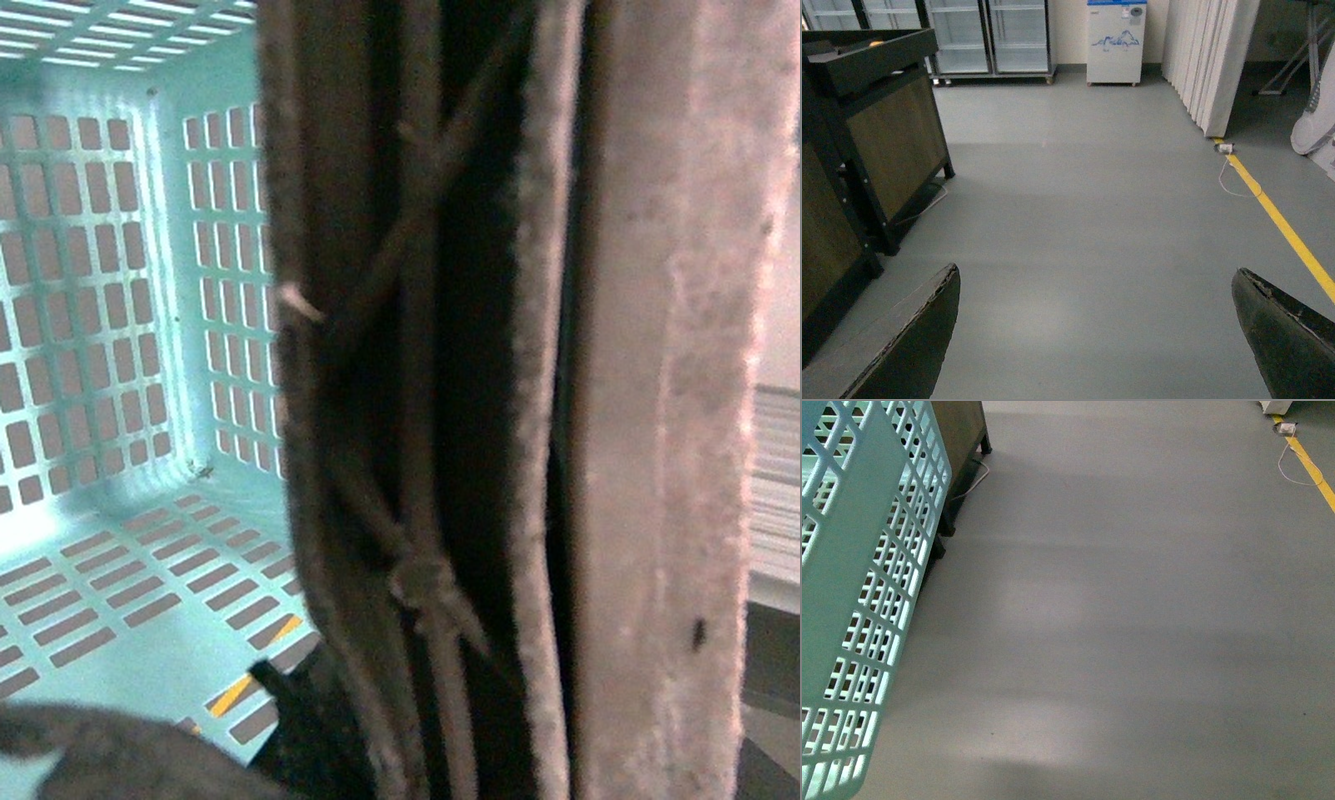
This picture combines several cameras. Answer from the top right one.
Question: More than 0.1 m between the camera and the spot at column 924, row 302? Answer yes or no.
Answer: No.

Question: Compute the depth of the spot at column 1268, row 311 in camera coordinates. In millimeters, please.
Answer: Depth: 82 mm.

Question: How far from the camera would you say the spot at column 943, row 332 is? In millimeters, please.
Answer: Estimated at 87 mm.

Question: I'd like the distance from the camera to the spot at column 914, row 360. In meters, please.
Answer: 0.075 m, roughly.

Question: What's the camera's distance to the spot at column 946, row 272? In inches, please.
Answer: Roughly 3.5 in from the viewpoint.

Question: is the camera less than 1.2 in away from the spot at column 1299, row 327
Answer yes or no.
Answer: No.

